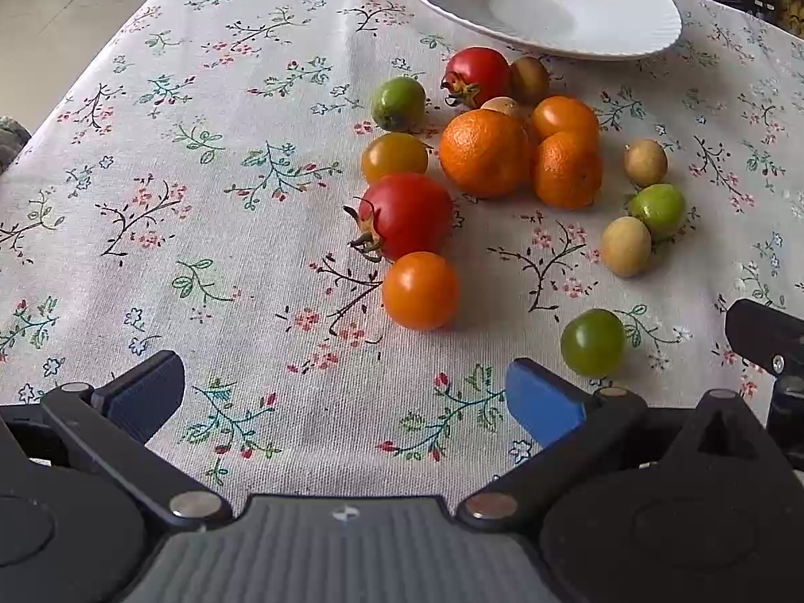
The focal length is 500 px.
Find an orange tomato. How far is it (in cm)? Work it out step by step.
Location: (421, 288)
Edges: (419, 251), (419, 330)
Size in the image = 330 - 251 = 79 px
Actual size: about 3.0 cm
Distance from the camera = focal length * actual size / size in the image = 500 * 3.0 / 79 = 19.0 cm
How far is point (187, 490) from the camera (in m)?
0.062
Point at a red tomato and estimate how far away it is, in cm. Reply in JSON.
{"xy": [478, 73], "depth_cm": 25.5}
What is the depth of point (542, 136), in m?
0.247
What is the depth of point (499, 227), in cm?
22.8
